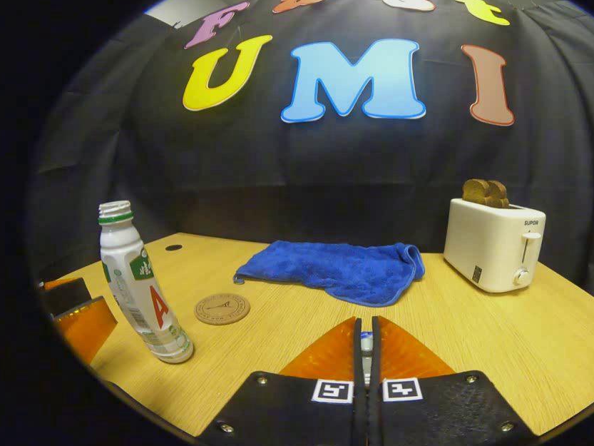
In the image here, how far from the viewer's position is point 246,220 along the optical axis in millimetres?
646

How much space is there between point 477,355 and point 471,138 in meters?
0.558

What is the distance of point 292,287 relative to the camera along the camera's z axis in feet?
1.297

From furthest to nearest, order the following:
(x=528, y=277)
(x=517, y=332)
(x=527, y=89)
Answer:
(x=527, y=89) > (x=528, y=277) > (x=517, y=332)

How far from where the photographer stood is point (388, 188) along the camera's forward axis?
1.661 ft

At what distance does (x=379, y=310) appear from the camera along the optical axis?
11.62 inches

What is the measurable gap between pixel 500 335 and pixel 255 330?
1.055 feet

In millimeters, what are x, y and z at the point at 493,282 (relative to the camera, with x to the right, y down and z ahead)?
(306, 114, 250)

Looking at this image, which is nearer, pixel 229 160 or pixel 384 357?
pixel 384 357

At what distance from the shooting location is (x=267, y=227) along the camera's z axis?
632 mm

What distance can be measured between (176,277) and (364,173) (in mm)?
511

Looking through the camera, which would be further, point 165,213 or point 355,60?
point 165,213

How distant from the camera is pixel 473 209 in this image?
0.320 m

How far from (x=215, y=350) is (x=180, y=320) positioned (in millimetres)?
97

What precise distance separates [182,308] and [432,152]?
64.1cm

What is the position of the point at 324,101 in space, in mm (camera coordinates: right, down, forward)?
(47, -342, 493)

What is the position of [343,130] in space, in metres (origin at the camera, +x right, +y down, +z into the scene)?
(0.100, -0.255, 0.499)

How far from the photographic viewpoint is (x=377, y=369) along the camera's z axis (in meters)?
0.073

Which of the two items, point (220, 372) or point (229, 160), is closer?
point (220, 372)

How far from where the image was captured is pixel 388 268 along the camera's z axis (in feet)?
1.263

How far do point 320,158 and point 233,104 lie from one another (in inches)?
12.93

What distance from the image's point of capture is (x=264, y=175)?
58.7cm

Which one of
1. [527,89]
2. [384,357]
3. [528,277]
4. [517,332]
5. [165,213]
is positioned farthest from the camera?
[165,213]
